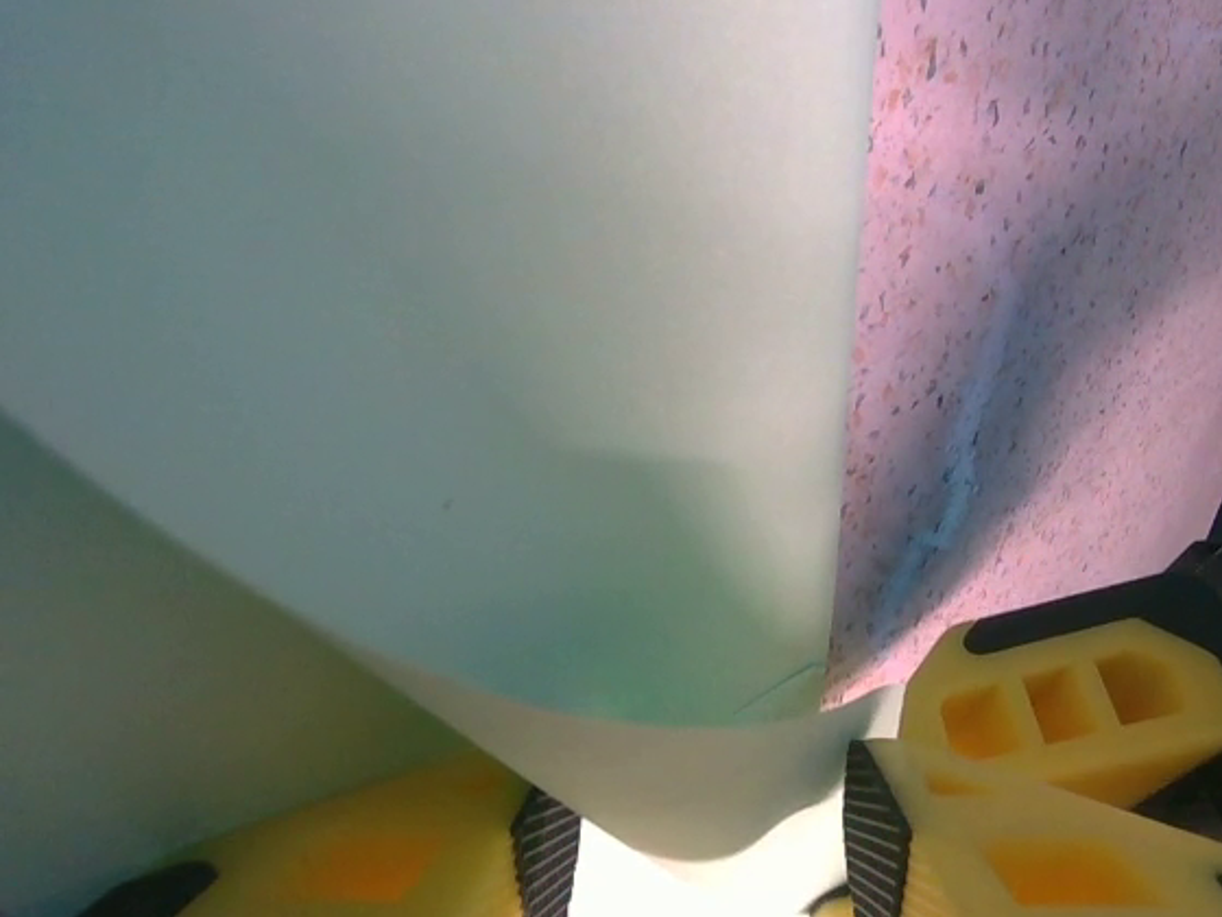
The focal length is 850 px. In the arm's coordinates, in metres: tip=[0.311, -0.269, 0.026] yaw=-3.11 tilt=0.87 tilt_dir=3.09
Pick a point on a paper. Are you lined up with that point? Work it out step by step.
Paper: pixel (428, 282)
Going straight down, the gripper lands at: (675, 754)
Gap right in the image: about -0.014 m
Gap up in the image: about 0.056 m
Image right, in the arm's axes = (cos(yaw), sin(yaw)) = (cos(-3.11), sin(-3.11)) = (-1.000, -0.032)
Image up, in the arm's axes = (-sin(yaw), cos(yaw)) = (0.032, -1.000)
Move = gap right * image right + gap up * image up = -0.014 * (-1.000, -0.032) + 0.056 * (0.032, -1.000) = (0.016, -0.056) m
Goal = tip + move = (0.311, -0.269) + (0.016, -0.056) = (0.327, -0.325) m
Length of the move = sqrt(0.016^2 + (-0.056)^2) = 0.058 m
Lined up (within 0.02 m)? 0.058 >= 0.02, so no
